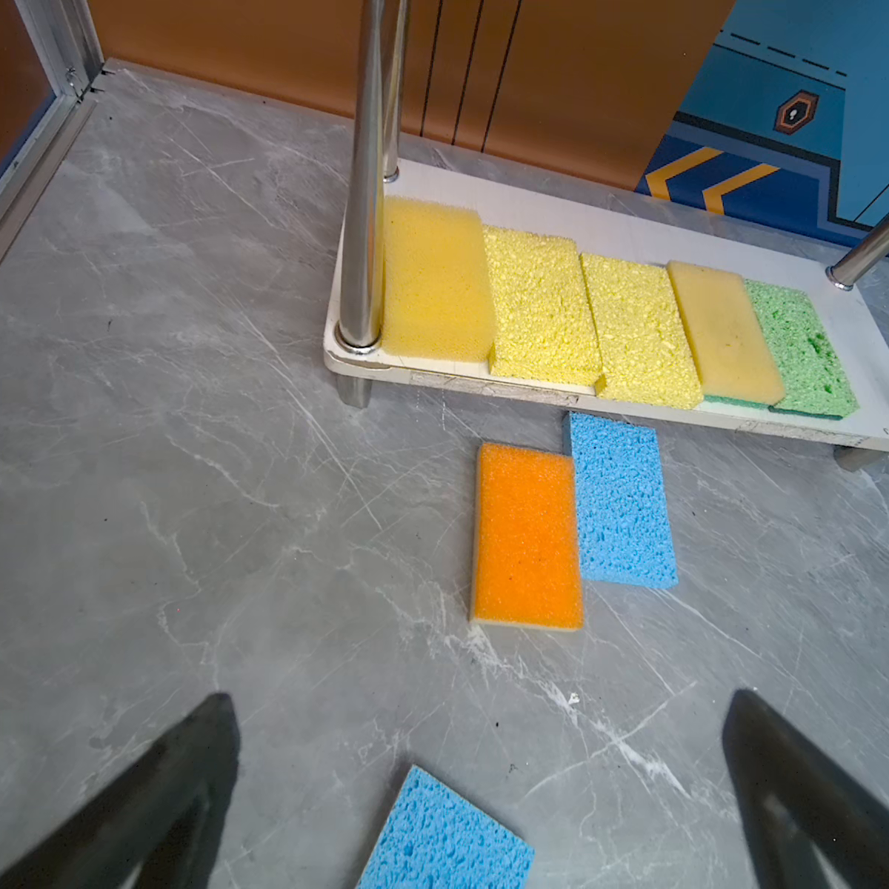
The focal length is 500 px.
Scanning the picture right to left like Arabic text, which would you reach first, the smooth yellow sponge at (x=436, y=277) or the green sponge at (x=799, y=346)? Format: JSON Answer: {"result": "the green sponge"}
If the green sponge at (x=799, y=346) were moved to the opposite side of the gripper, would it then be to the left of the gripper from the camera's view? Format: JSON Answer: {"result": "yes"}
